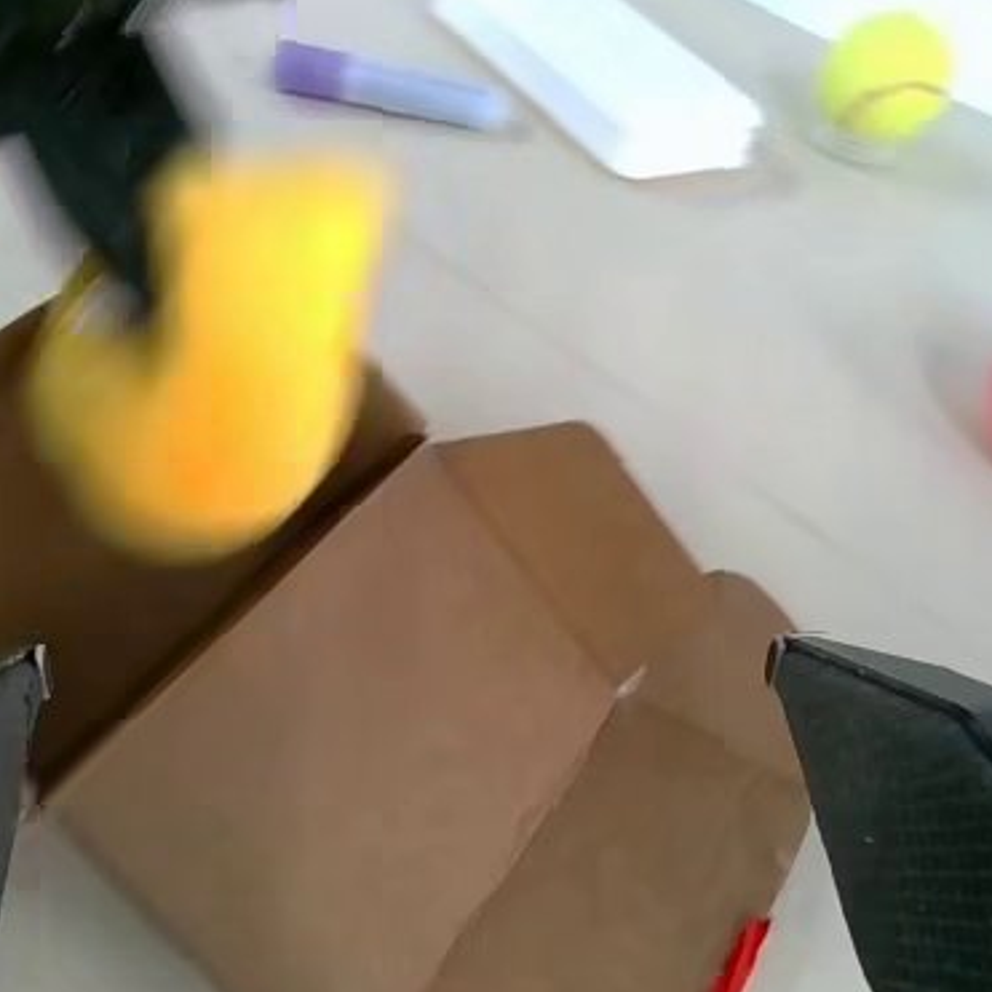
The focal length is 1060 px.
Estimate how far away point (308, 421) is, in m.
0.206
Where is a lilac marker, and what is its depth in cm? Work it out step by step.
Position in the image: (391, 81)
Opposite edges: (275, 65), (508, 110)
Size in pixels = √((508 - 275)² + (110 - 65)²) = 237 px
Actual size ≈ 11.4 cm
Depth = focal length × actual size / size in pixels = 1060 × 11.4 / 237 = 51.0 cm
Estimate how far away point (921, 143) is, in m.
0.558
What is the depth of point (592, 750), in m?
0.269
